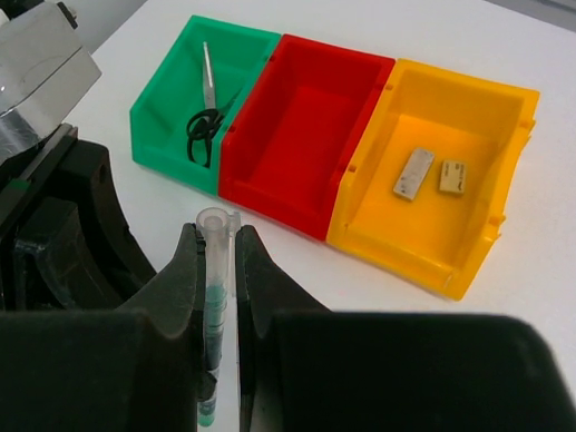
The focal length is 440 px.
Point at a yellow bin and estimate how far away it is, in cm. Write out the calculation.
Location: (435, 237)
Opposite edges: (399, 274), (461, 75)
Size in the image = √((461 − 399)² + (274 − 75)²) = 208 px
Physical size ≈ 18.4 cm
Distance = focal length × physical size ÷ size in the image = 440 × 18.4 ÷ 208 = 38.9 cm
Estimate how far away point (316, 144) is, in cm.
47.8
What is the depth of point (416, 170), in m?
0.420
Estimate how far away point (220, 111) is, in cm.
50.9
